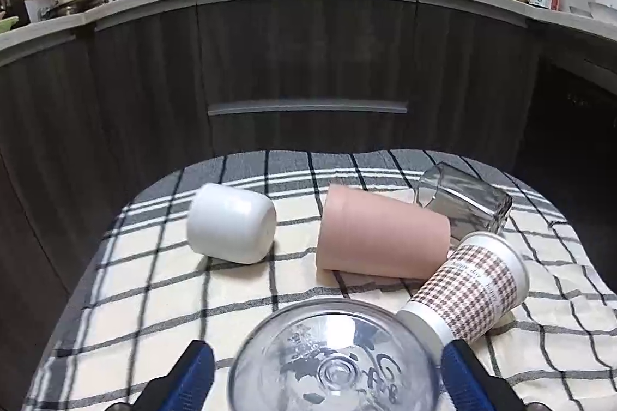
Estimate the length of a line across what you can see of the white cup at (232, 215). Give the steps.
Physical size: about 6.4 cm
Endpoints: (223, 260), (238, 187)
Apparent size = sqrt((238 - 223)^2 + (260 - 187)^2) = 75 px
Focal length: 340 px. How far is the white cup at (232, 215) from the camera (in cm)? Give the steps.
Distance from the camera = focal length * physical size / apparent size = 340 * 6.4 / 75 = 29.0 cm
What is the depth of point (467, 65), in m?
0.807
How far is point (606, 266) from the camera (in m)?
0.589
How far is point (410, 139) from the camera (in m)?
0.974
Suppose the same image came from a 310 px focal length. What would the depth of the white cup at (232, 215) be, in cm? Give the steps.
Distance from the camera = focal length * physical size / apparent size = 310 * 6.4 / 75 = 26.5 cm
